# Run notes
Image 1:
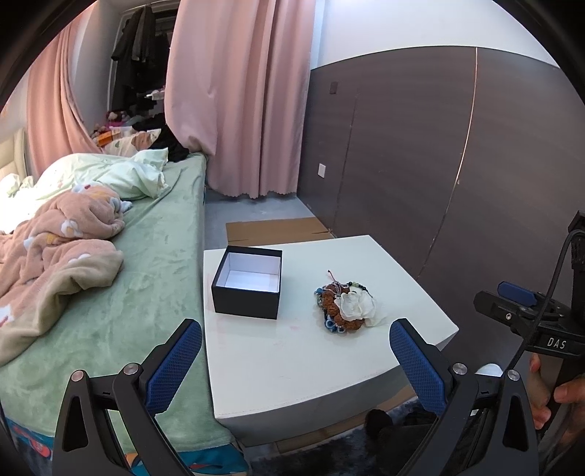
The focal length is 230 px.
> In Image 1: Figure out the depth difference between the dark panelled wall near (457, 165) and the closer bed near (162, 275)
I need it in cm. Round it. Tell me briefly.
18 cm behind.
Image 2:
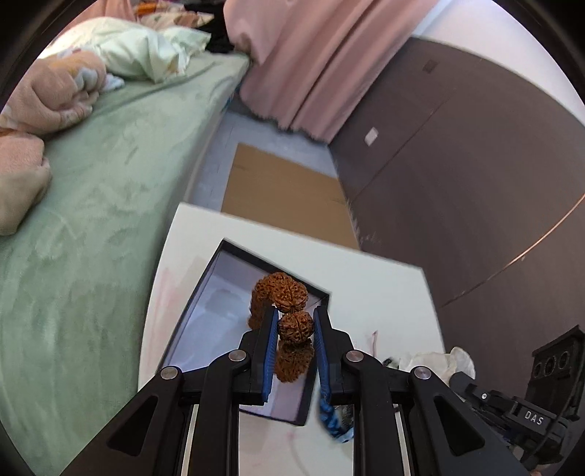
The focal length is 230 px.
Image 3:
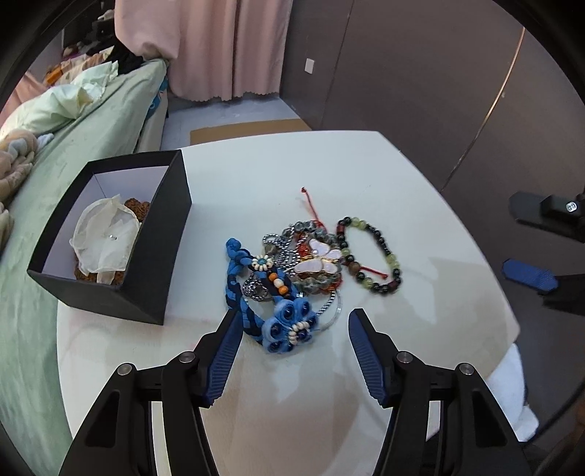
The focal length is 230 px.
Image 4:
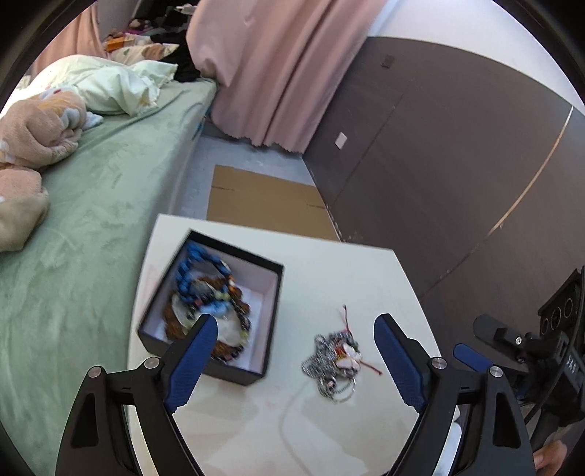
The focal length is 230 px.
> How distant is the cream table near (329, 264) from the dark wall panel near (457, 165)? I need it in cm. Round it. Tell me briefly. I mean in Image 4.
~65 cm
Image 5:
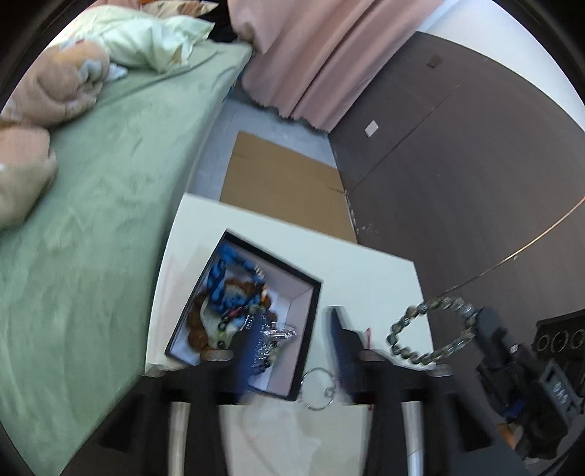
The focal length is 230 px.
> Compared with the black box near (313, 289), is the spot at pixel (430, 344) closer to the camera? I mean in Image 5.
No.
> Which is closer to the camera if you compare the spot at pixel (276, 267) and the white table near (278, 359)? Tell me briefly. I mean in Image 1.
Closer: the white table near (278, 359)
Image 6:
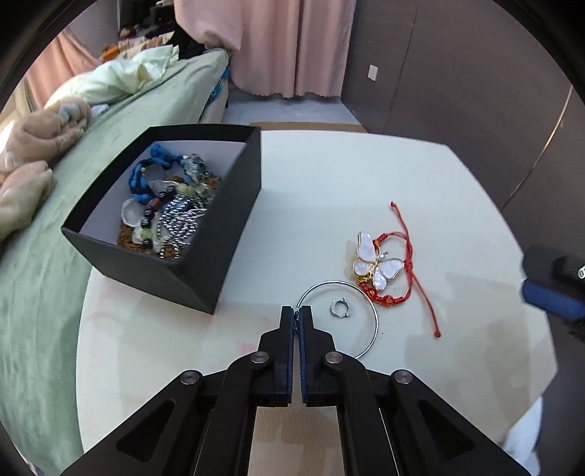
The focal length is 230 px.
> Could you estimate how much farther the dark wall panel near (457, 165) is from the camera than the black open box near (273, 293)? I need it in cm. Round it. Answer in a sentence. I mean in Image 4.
The dark wall panel near (457, 165) is farther by 37 cm.
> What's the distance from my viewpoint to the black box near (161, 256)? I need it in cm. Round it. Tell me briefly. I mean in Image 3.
13 cm from the camera.
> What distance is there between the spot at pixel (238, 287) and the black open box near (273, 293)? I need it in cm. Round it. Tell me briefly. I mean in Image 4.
roughly 6 cm
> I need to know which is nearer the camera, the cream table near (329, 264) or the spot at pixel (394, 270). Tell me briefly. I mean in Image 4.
The cream table near (329, 264).
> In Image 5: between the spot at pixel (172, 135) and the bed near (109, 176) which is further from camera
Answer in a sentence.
The spot at pixel (172, 135) is more distant.
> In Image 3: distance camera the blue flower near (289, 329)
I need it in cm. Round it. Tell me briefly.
Close to 12 cm.
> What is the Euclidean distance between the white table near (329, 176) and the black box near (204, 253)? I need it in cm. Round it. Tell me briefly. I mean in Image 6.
14 cm
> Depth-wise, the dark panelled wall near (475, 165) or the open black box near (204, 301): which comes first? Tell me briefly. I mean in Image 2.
The open black box, I think.
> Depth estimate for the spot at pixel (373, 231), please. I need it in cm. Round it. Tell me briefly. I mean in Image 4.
Close to 96 cm.
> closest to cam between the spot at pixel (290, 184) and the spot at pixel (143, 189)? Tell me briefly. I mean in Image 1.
The spot at pixel (143, 189), by the look of it.
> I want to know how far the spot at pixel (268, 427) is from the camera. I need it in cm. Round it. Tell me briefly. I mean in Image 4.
Roughly 16 cm.
